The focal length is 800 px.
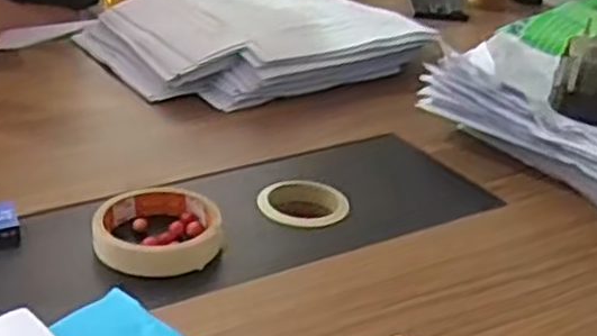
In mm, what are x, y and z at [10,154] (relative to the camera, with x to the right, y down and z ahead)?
(-257, -13, 695)

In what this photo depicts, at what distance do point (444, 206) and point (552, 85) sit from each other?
0.517 feet

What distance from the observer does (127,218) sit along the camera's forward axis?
0.571 metres

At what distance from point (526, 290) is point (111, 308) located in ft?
0.940

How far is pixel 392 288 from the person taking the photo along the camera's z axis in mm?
551

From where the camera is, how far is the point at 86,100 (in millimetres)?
787

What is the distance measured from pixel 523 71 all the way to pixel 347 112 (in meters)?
0.168

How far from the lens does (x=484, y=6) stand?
44.29 inches

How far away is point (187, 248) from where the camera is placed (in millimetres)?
527

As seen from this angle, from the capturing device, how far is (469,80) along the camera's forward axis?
2.331 feet

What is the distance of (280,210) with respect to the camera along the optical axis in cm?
62.0

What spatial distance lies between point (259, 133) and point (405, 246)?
8.38 inches

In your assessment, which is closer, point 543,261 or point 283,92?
point 543,261

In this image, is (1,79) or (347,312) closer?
(347,312)

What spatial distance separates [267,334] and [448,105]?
0.324 metres

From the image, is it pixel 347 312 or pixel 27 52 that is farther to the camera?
pixel 27 52

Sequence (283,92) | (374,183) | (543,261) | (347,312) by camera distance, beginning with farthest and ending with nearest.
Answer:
(283,92) → (374,183) → (543,261) → (347,312)

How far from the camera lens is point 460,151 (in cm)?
71.7

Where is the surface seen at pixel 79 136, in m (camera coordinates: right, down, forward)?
(-0.205, -0.030, 0.738)

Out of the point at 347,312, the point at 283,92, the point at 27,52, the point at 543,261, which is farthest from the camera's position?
the point at 27,52

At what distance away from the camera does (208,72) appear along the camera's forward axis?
781mm

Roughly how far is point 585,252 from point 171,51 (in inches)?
16.82

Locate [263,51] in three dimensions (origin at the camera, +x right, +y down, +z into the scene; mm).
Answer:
(-35, -112, 779)
